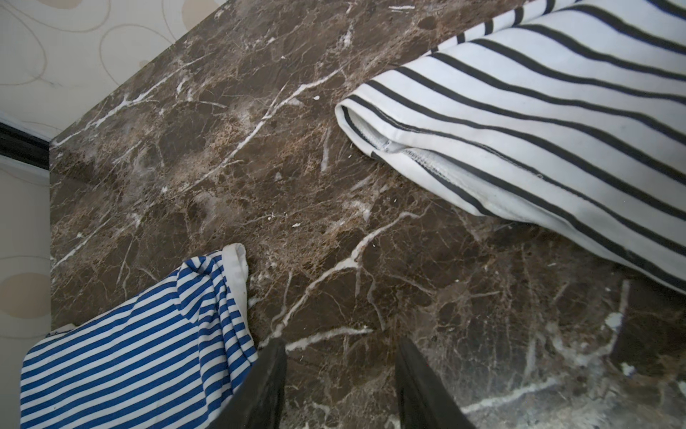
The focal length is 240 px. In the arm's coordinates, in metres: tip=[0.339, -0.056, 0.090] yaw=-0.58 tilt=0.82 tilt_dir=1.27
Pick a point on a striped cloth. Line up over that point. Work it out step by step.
Striped cloth: pixel (532, 121)
Going straight down, the gripper lands at: (373, 326)
Error right in the picture: about 0.115 m
Error up in the picture: about 0.123 m
Picture right, in the arm's axes = (cos(yaw), sin(yaw)) = (cos(-0.58), sin(-0.58)) = (0.836, -0.548)
Picture up, in the arm's axes = (-sin(yaw), cos(yaw)) = (0.548, 0.836)
Move = error right * picture right + error up * picture up = 0.115 * (0.836, -0.548) + 0.123 * (0.548, 0.836) = (0.164, 0.040) m
Target = tip + move = (0.339, -0.056) + (0.164, 0.040) = (0.503, -0.016) m
Distance to move = sqrt(0.164^2 + 0.040^2) = 0.169 m
Lined up already (within 0.02 m)? 0.169 >= 0.02, so no
